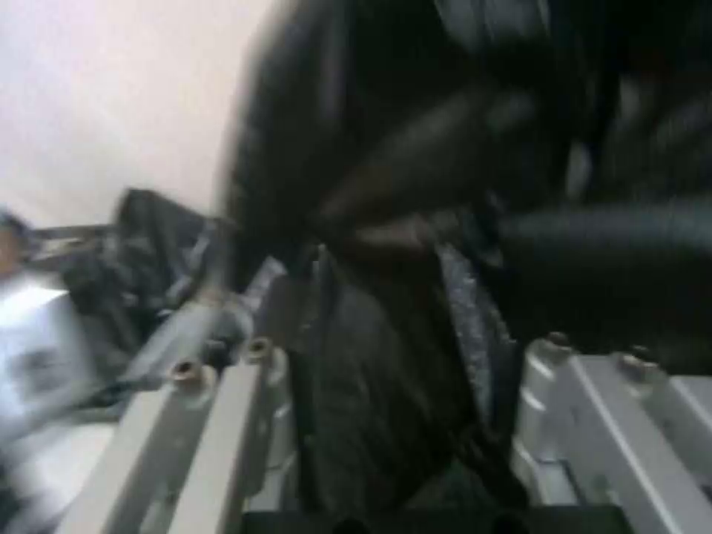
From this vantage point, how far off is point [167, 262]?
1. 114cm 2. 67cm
2
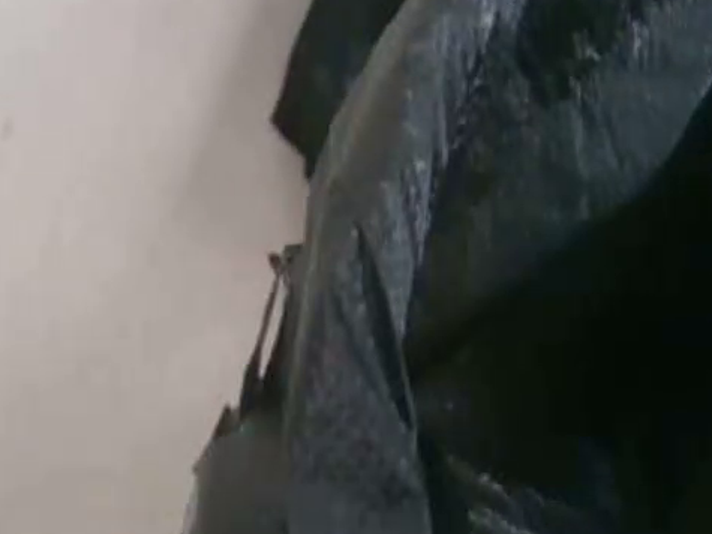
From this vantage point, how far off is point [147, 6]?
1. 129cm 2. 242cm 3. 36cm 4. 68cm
3
